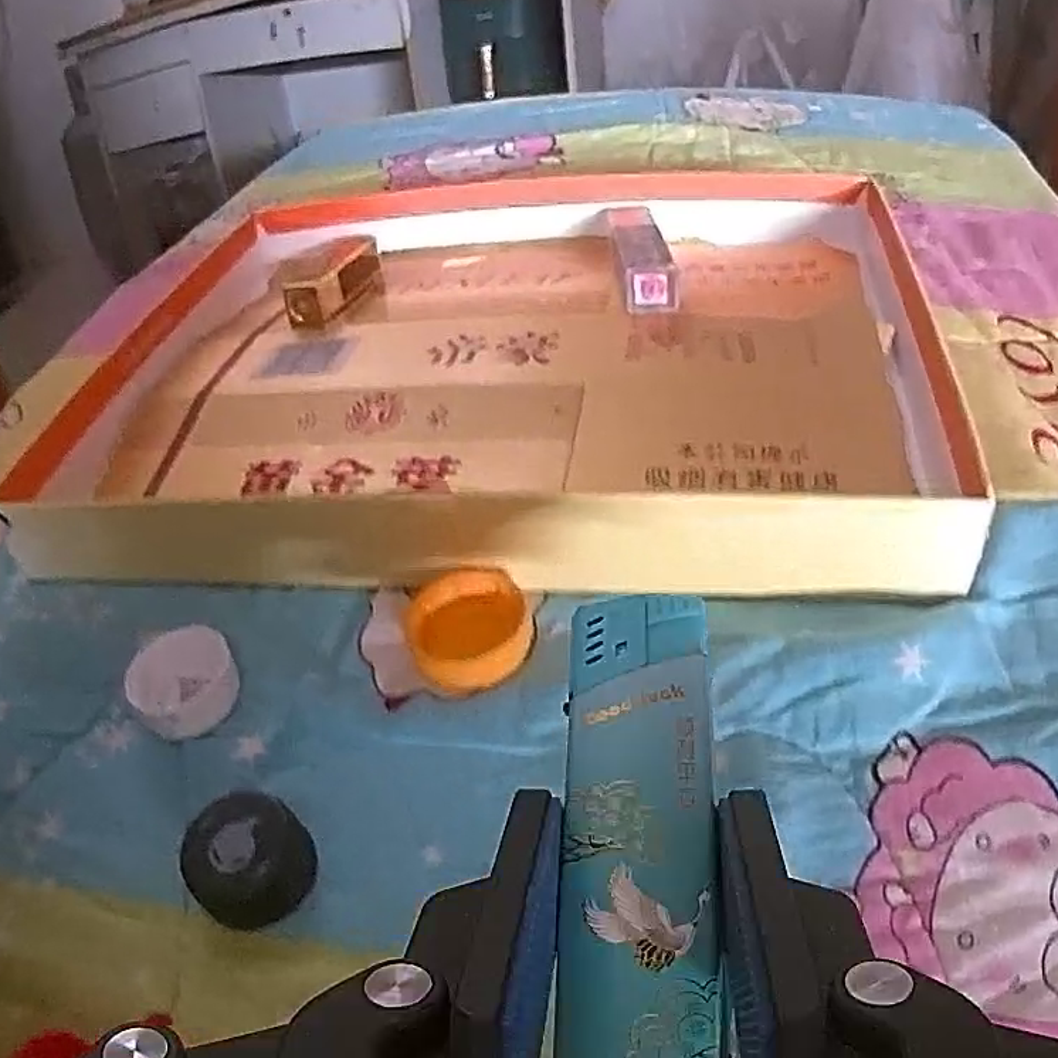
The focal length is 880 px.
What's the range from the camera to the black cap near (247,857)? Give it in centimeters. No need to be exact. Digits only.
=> 16
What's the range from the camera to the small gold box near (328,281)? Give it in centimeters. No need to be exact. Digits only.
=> 34
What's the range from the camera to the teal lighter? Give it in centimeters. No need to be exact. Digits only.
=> 11
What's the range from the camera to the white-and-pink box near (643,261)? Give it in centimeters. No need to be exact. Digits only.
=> 31
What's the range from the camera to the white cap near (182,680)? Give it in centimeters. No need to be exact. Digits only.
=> 20
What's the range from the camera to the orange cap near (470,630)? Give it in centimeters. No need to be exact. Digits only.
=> 21
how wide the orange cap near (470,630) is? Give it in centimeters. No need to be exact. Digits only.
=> 3
